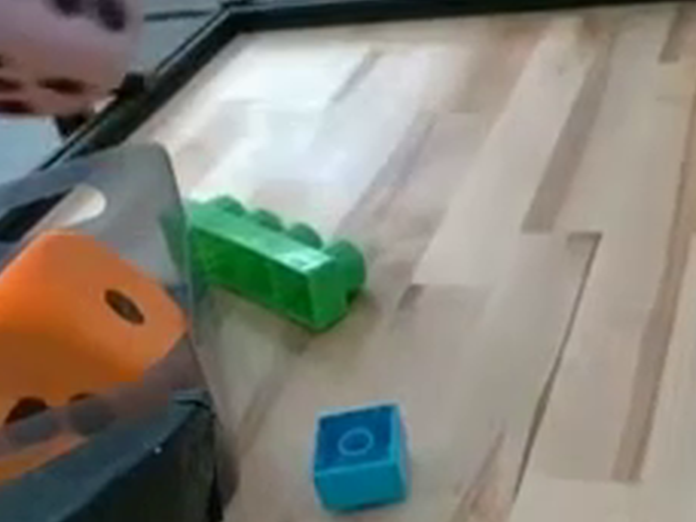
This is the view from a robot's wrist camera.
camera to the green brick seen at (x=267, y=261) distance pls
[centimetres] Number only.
47.2

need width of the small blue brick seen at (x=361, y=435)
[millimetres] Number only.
36

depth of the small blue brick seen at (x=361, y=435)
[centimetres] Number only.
37.3

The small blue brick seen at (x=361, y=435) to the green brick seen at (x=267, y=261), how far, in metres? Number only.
0.131

